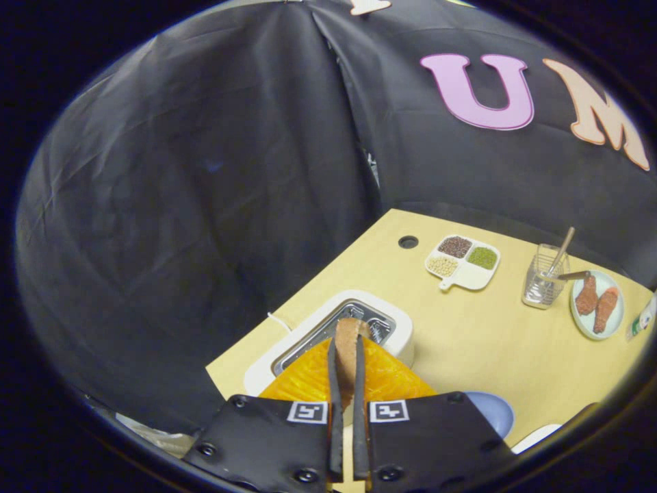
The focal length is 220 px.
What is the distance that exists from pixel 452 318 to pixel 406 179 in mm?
611

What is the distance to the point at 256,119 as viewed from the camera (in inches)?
23.37

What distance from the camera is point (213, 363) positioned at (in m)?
0.42

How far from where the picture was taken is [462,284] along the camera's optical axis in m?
0.41

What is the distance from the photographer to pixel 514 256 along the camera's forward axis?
41.7 centimetres

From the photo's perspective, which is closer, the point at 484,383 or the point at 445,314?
the point at 484,383

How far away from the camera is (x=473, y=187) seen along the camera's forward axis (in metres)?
0.60

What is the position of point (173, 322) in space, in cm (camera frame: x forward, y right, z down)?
(54.0, -49.3, 26.2)

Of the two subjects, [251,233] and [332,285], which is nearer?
[332,285]

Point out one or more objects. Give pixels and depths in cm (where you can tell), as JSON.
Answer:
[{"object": "white toaster", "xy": [400, 330], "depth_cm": 22.9}, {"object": "pale plate", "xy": [614, 321]}, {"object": "blue plate", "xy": [494, 410]}, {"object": "glass", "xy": [543, 281]}]

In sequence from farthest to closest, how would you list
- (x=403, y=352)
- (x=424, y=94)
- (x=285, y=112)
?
(x=285, y=112)
(x=424, y=94)
(x=403, y=352)

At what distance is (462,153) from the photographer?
56.9 cm

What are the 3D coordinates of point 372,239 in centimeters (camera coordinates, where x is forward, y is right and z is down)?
(66.4, 13.2, -2.5)

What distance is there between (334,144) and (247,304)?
0.73m

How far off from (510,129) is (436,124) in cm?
25.1

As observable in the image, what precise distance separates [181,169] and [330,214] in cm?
56.9

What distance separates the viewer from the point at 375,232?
2.257 ft

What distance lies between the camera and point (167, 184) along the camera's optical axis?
481 mm
